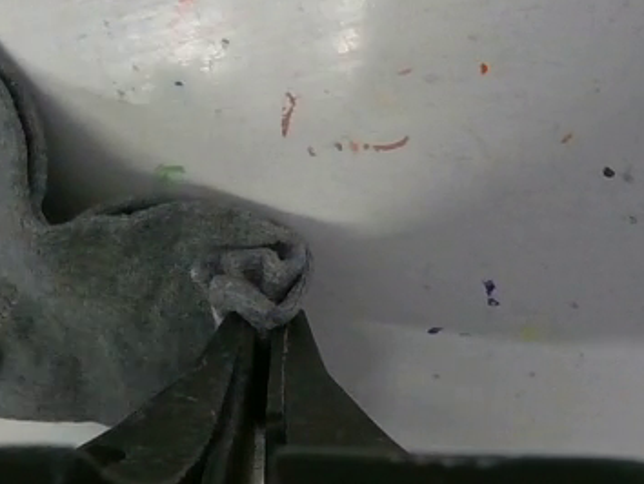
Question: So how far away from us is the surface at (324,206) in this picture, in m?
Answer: I'd say 0.138m.

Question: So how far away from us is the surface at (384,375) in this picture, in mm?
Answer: The surface at (384,375) sits about 161mm away.

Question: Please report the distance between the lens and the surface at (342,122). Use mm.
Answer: Depth: 126mm.

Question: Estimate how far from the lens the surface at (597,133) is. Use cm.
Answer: About 11.5cm.

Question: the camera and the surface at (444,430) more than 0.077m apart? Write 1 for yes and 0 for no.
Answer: 1

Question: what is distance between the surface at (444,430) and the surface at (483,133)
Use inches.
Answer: Estimated: 3.0in.

